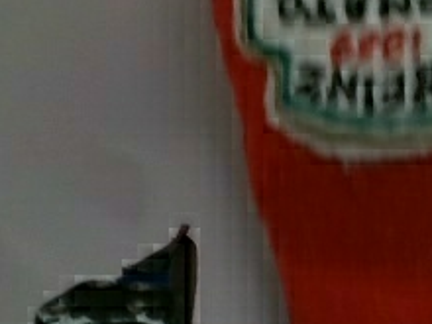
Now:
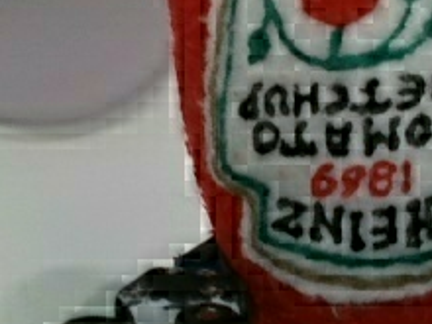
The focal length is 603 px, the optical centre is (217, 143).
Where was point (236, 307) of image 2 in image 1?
on the gripper
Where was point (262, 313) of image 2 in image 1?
moved
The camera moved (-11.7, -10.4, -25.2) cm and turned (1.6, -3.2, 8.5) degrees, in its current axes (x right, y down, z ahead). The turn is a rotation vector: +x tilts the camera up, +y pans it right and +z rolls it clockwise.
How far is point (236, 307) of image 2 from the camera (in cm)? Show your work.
Match in image 1: it moves with the camera, so can't triangulate
Depth by eye ≈ 11.3 cm
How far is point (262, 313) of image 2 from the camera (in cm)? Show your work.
Match in image 1: it moved, so can't triangulate
Depth by eye ≈ 13.4 cm
